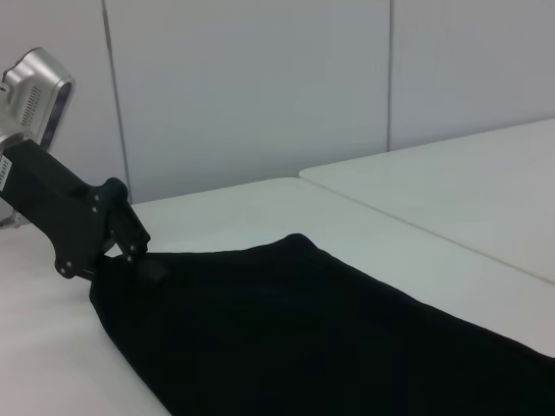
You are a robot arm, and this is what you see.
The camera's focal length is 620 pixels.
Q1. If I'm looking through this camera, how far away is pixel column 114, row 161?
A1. 80.0 centimeters

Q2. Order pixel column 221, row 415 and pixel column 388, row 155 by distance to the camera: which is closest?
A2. pixel column 221, row 415

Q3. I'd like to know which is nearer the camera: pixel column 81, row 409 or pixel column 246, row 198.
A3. pixel column 81, row 409

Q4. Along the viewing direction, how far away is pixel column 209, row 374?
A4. 39.0 centimeters

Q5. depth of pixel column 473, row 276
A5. 52.0 centimeters

